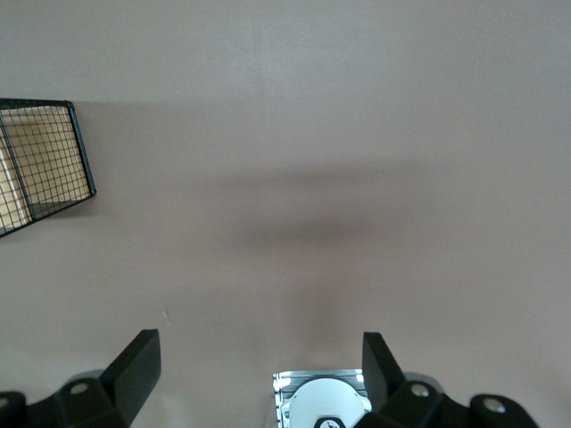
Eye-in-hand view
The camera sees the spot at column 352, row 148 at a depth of 56.1 centimeters.
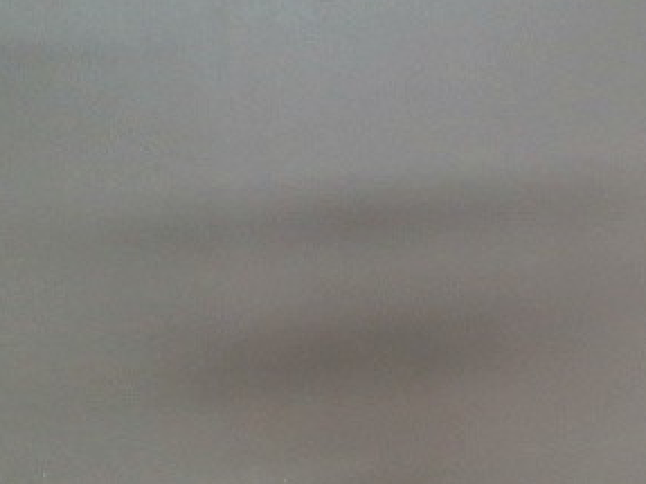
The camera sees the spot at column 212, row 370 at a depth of 60.8 centimeters.
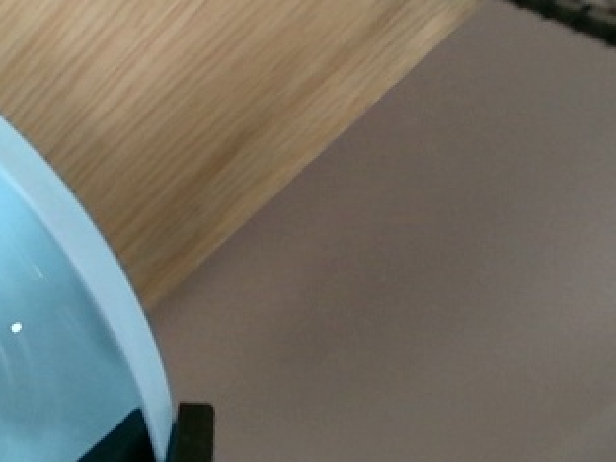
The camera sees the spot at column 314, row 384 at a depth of 45.3 centimeters.
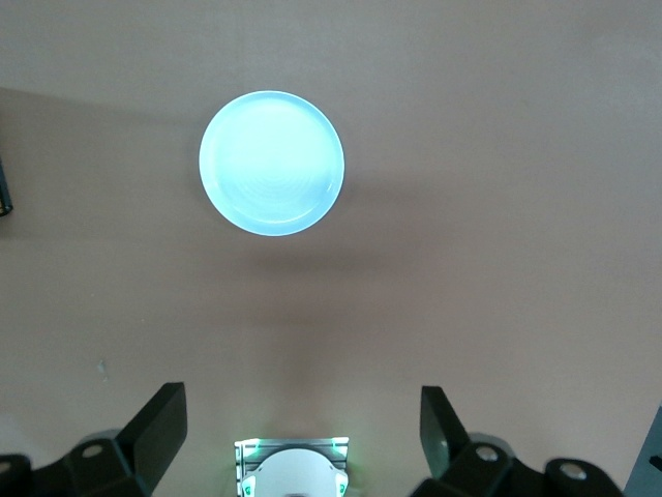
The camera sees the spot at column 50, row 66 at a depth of 47.4 centimeters.
